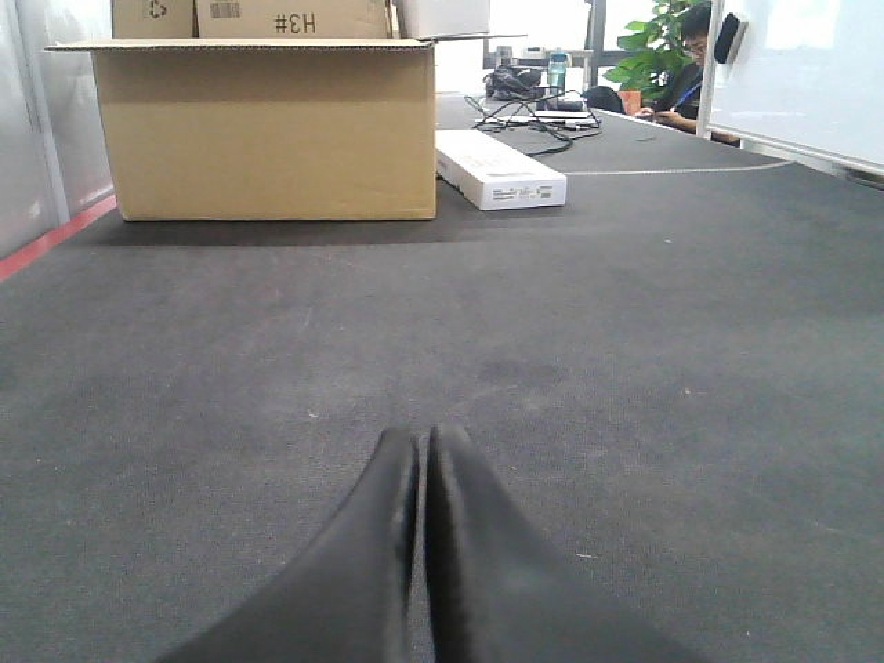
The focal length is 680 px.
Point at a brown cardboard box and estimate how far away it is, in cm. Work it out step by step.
Pixel: (225, 127)
Endpoints: (104, 129), (434, 129)
Size in the image = 434 - 104 = 330 px
Physical size: about 44.0 cm
Distance = focal length * physical size / size in the image = 680 * 44.0 / 330 = 90.7 cm
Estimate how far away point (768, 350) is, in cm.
57.7
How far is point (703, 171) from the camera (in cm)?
131.1
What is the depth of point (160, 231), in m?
0.94
